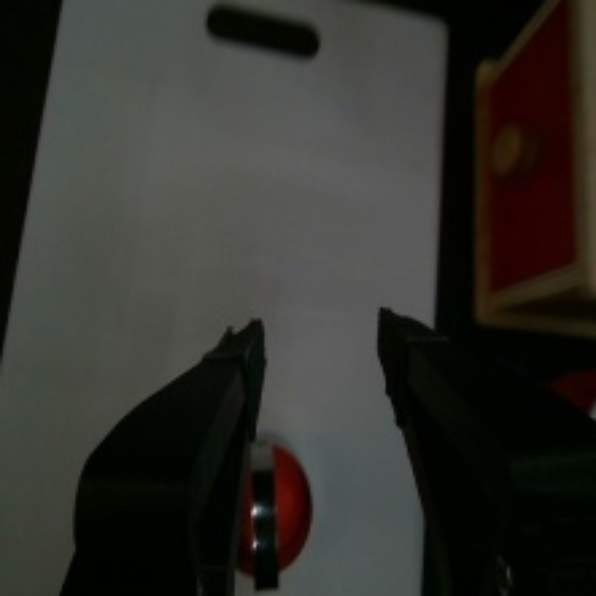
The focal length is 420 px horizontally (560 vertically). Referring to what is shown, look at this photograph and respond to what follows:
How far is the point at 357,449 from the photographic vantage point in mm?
264

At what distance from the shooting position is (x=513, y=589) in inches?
2.83

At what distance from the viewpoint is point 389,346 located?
133mm

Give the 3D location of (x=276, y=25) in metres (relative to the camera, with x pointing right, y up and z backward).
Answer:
(-0.015, 0.139, -0.282)

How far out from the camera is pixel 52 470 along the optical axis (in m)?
0.242

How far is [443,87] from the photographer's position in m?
0.293

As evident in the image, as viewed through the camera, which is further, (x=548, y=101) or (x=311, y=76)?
(x=311, y=76)

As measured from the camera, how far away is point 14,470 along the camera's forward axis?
240 mm

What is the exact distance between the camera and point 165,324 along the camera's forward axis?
10.12 inches

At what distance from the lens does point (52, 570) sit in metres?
0.238

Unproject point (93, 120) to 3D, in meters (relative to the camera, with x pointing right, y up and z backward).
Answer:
(-0.129, 0.084, -0.263)

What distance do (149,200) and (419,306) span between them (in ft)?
0.591

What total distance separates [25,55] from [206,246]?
14.6cm

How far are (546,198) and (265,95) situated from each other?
0.176m

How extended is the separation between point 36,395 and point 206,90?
0.569 ft

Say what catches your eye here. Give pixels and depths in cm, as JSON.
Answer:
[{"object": "cutter", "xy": [260, 508], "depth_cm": 20.0}, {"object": "white board", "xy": [198, 211], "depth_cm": 26.5}]

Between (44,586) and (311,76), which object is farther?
(311,76)
